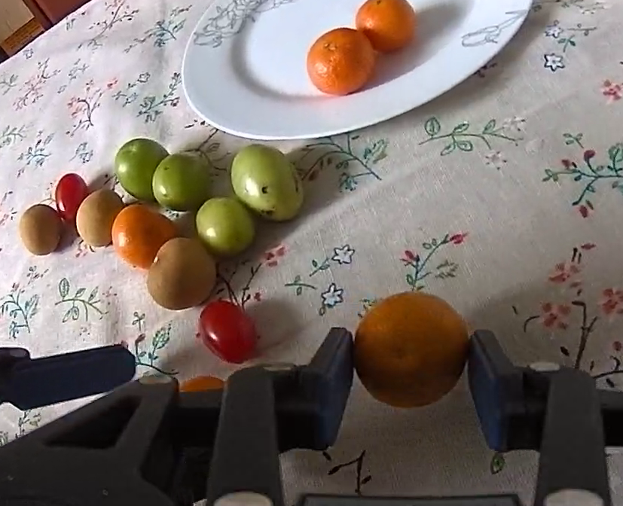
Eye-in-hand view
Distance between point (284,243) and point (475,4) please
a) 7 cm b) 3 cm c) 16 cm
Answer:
c)
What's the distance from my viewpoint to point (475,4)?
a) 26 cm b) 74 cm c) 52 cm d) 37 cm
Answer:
a)
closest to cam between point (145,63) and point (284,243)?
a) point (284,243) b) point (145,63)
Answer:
a)
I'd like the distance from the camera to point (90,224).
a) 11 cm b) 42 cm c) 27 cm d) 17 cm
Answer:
c)
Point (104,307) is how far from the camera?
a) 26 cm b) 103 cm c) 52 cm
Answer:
a)
